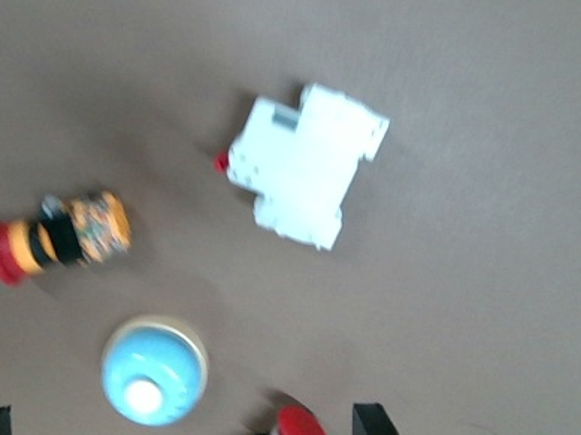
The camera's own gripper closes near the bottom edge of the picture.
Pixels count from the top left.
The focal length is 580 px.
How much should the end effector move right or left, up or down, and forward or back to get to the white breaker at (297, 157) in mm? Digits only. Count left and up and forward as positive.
(-52, 68, 140)

